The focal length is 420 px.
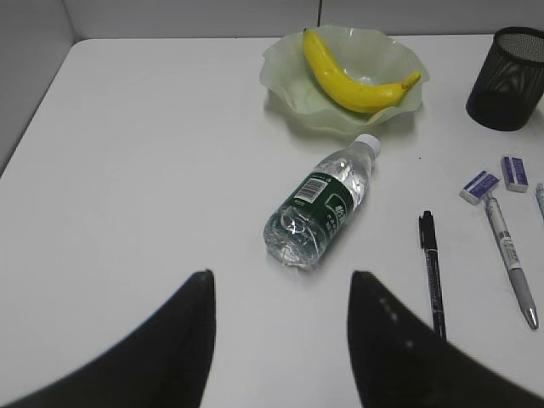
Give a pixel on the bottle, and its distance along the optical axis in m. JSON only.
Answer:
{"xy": [327, 205], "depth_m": 0.388}

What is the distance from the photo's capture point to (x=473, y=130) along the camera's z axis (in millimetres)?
543

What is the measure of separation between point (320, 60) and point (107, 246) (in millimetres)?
362

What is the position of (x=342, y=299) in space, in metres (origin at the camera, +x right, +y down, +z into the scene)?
(0.063, 0.102, 0.380)

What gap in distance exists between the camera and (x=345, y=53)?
61.2 cm

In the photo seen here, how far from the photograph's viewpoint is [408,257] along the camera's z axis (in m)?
0.411

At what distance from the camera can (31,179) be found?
47.7 cm

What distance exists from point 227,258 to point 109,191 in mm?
162

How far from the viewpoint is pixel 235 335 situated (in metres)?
0.357

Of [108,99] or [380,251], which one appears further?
[108,99]

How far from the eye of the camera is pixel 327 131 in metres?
0.538

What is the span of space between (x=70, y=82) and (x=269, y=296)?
44.4cm

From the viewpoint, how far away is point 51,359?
1.126 ft

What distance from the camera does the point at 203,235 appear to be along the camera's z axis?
1.399 feet

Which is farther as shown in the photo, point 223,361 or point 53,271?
point 53,271

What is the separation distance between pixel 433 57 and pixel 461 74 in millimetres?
55

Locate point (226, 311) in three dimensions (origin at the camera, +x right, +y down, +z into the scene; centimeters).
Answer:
(-4.1, 11.0, 37.1)

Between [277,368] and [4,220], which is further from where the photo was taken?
[4,220]
